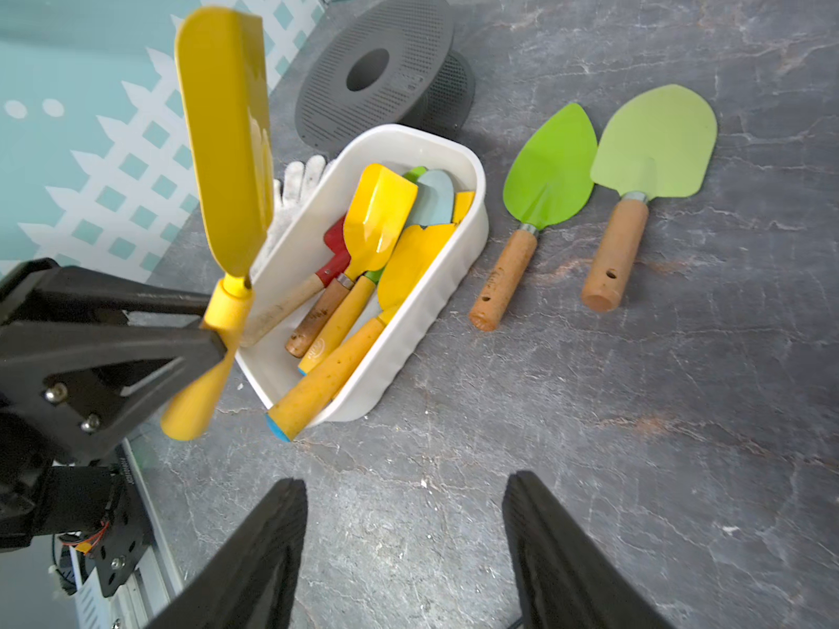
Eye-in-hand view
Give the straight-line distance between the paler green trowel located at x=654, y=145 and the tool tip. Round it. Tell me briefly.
0.31m from the fingertips.
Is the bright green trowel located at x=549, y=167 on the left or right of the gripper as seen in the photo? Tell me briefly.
That's right.
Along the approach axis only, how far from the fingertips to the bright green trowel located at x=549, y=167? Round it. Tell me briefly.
The bright green trowel located at x=549, y=167 is 0.26m ahead.
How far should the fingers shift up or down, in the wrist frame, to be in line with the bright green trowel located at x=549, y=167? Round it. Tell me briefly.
About 0.05m up.
